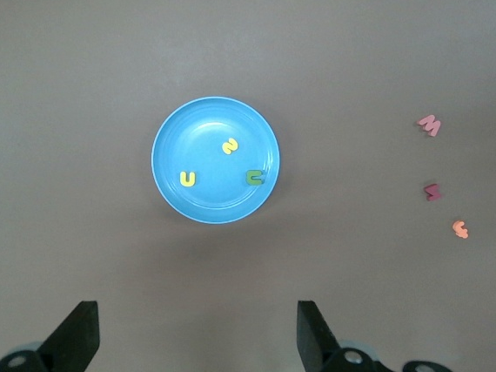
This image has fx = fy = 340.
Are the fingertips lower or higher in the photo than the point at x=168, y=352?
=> higher
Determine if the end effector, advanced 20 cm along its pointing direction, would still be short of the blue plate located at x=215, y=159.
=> yes
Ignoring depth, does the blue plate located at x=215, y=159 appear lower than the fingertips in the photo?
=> no
